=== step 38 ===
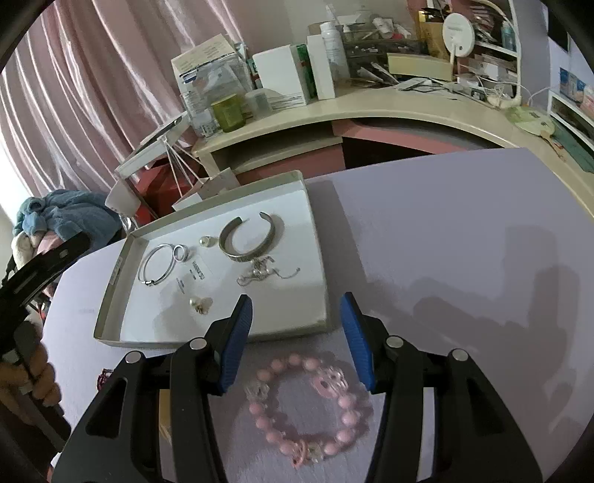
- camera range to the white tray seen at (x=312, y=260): 21.3 centimeters
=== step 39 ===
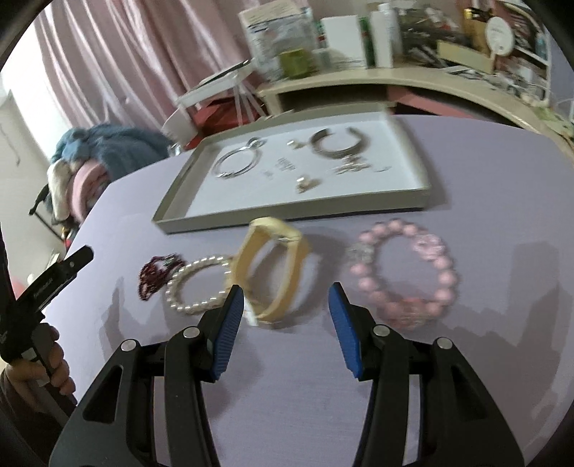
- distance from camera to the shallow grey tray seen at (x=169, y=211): 25.8 centimeters
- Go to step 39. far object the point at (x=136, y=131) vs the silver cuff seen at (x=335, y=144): the point at (x=136, y=131)
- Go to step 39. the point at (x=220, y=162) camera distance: 31.8 centimeters
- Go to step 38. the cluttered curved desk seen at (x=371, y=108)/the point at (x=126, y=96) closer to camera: the cluttered curved desk seen at (x=371, y=108)
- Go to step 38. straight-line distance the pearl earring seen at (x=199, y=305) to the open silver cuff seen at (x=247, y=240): 9.0 centimeters
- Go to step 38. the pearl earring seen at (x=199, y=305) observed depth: 21.3 centimeters
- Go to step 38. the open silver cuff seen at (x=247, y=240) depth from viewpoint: 25.4 centimeters
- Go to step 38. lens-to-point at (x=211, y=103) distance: 52.1 centimeters
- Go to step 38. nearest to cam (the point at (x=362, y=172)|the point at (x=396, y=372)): the point at (x=396, y=372)
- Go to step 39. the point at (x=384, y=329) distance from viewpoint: 7.6 centimeters
